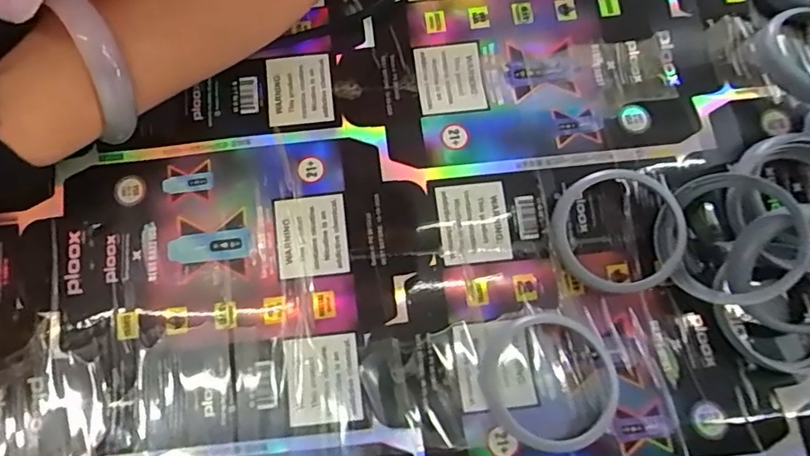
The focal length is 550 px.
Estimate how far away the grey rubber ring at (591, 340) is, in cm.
24.9
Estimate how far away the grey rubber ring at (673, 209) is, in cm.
26.1
